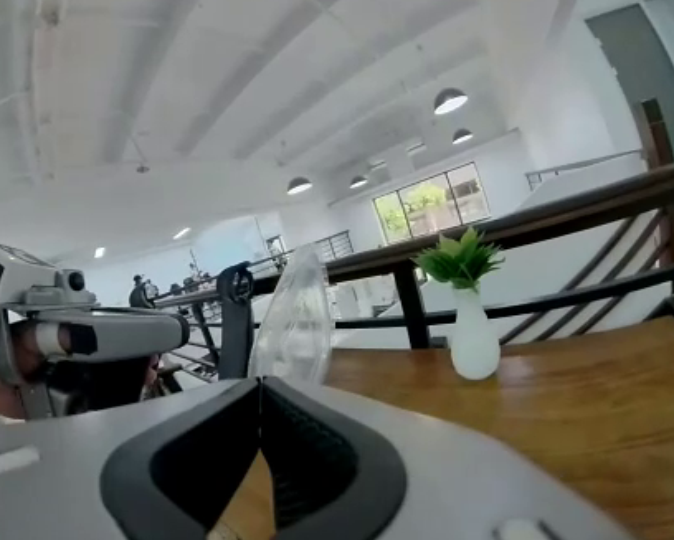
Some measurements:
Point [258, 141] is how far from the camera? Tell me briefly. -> 5.05 metres from the camera.
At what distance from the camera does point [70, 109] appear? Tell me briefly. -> Somewhere near 1.68 metres.
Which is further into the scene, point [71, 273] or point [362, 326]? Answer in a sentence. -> My answer is point [362, 326].
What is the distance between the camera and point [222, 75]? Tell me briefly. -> Looks like 2.85 metres.
